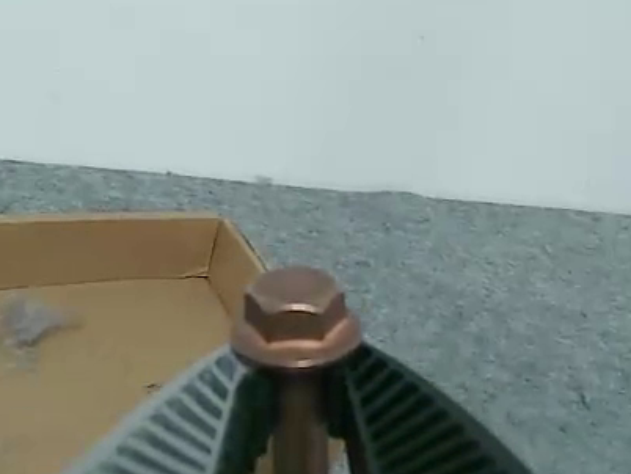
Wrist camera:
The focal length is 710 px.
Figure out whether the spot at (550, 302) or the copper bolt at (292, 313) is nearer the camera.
The copper bolt at (292, 313) is the nearer one.

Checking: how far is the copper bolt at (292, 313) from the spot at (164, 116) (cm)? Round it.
Estimated: 38 centimeters.

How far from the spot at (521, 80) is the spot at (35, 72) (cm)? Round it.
They're about 34 centimeters apart.

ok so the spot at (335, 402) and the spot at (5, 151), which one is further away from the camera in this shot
The spot at (5, 151) is more distant.

